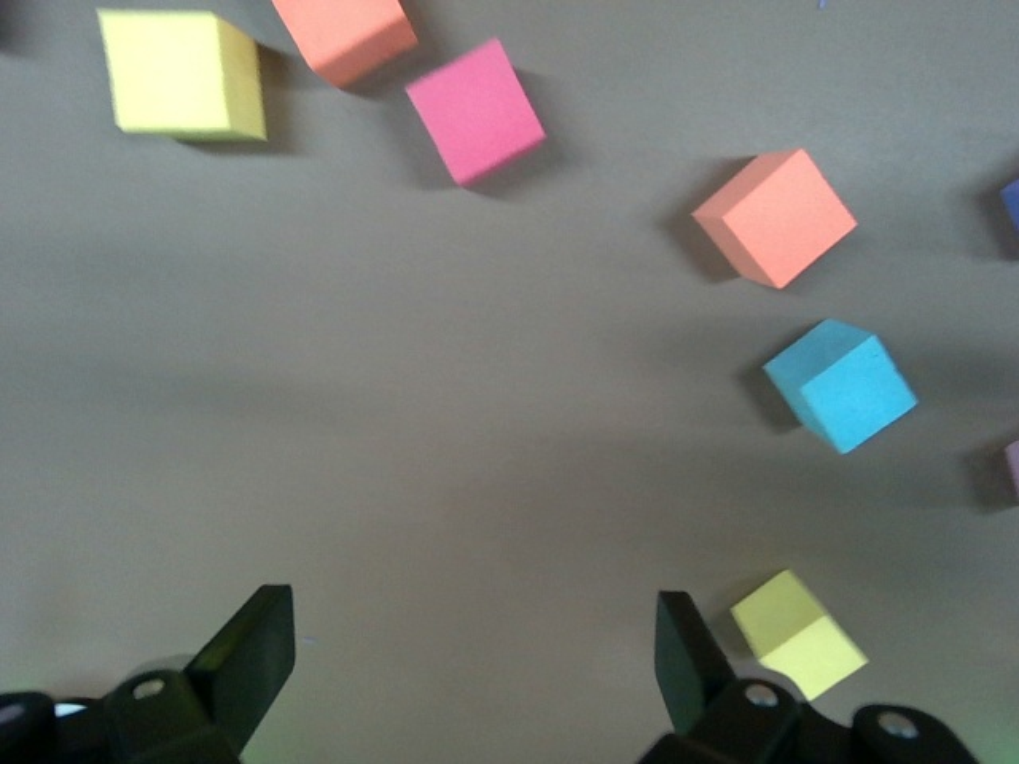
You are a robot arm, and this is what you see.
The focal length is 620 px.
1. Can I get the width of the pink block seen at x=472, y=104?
I'd put it at 6 centimeters.
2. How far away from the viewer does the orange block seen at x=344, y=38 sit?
34 centimeters.
